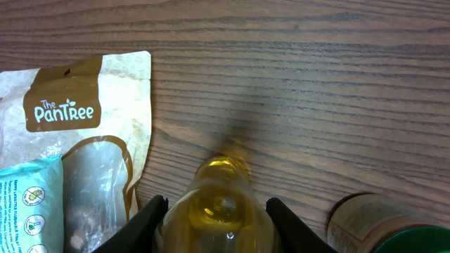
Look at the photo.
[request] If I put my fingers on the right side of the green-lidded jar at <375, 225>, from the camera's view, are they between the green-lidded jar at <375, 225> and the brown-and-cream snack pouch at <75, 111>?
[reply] No.
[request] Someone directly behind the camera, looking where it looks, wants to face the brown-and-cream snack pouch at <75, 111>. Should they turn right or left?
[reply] Left.
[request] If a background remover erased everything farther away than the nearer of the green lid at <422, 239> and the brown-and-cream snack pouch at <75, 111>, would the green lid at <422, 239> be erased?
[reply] No.
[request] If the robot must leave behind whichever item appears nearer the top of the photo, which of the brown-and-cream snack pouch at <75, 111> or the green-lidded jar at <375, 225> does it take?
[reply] The green-lidded jar.
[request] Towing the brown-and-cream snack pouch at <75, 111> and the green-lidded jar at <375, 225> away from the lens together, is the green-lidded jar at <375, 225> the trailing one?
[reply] Yes.
